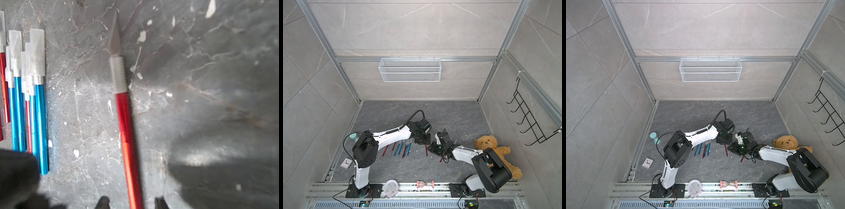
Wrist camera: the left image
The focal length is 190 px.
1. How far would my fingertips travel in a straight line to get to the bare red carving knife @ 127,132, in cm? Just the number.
3.9
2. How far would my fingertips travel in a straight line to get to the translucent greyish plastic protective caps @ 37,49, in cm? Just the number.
15.1
